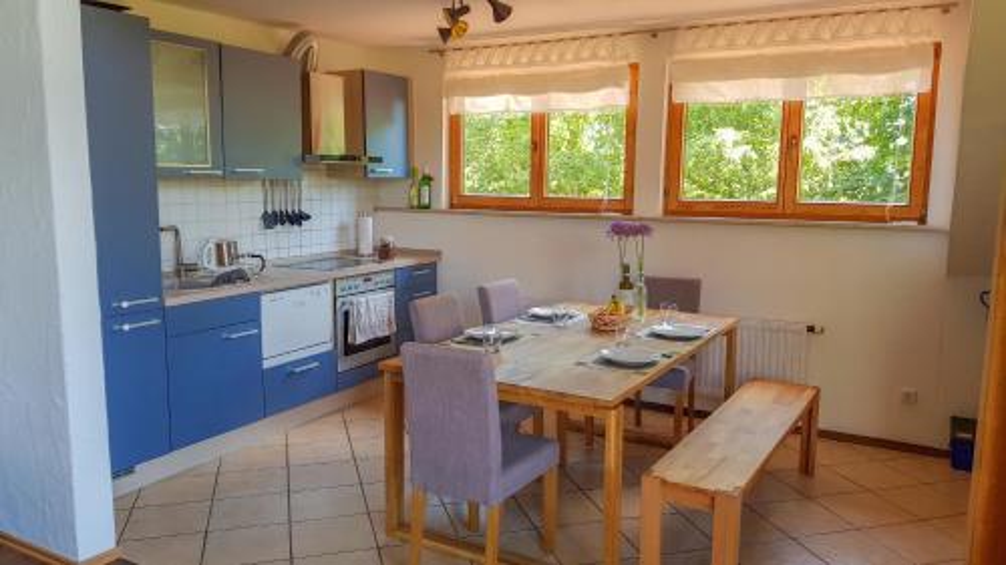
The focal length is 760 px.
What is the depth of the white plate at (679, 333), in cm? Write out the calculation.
Edge pixels: (649, 330), (708, 333)
Actual size ≈ 25.8 cm
Apparent size = sqrt((708 - 649)^2 + (333 - 330)^2) = 59 px
Depth = focal length * actual size / apparent size = 760 * 25.8 / 59 = 332.3 cm
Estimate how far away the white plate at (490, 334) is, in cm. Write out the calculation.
Edge pixels: (463, 333), (518, 333)
Actual size ≈ 22.9 cm
Apparent size = 518 - 463 = 55 px
Depth = focal length * actual size / apparent size = 760 * 22.9 / 55 = 316.4 cm
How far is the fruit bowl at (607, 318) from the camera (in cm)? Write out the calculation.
Edge pixels: (589, 318), (629, 321)
Actual size ≈ 18.0 cm
Apparent size = sqrt((629 - 589)^2 + (321 - 318)^2) = 40 px
Depth = focal length * actual size / apparent size = 760 * 18.0 / 40 = 342.0 cm
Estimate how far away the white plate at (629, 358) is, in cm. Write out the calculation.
Edge pixels: (598, 355), (659, 360)
Actual size ≈ 22.4 cm
Apparent size = sqrt((659 - 598)^2 + (360 - 355)^2) = 61 px
Depth = focal length * actual size / apparent size = 760 * 22.4 / 61 = 279.1 cm
